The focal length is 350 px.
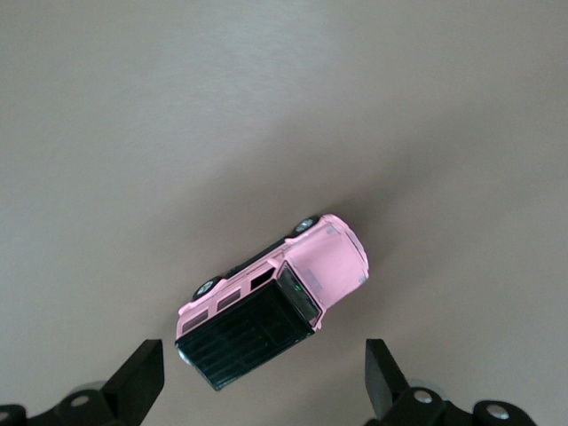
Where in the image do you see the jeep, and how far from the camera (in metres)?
(272, 300), 0.193 metres

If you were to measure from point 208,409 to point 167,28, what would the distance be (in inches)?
10.61

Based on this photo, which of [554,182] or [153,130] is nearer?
[153,130]

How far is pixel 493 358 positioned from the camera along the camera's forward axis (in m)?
0.269

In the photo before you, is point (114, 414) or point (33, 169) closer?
point (114, 414)

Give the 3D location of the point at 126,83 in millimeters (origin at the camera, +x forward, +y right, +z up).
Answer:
(205, -96, 80)

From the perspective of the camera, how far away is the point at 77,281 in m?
0.235

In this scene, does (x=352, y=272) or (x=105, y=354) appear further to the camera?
(x=105, y=354)

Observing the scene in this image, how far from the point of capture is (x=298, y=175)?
22.5 centimetres

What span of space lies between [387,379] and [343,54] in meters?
0.179

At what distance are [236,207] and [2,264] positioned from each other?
16.2 centimetres

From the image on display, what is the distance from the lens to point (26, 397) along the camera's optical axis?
0.255 m

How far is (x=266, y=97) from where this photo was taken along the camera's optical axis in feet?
0.694

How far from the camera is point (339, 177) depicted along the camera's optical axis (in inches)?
8.93

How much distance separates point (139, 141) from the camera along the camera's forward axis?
0.702 feet

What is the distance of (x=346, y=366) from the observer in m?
0.264

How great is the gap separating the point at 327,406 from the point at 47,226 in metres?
0.244

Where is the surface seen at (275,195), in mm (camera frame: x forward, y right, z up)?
(228, -7, 14)
